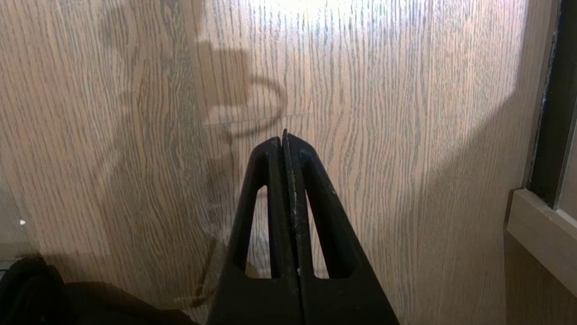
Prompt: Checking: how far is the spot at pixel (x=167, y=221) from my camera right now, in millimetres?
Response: 497 mm

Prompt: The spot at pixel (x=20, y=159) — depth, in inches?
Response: 17.6 in

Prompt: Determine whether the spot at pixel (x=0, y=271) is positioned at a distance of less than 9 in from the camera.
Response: Nope

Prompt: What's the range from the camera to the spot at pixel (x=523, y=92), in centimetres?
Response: 47.6 cm

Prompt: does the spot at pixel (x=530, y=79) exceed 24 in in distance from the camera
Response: Nope

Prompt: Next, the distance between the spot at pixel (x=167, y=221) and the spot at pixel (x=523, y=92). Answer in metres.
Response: 0.440 m

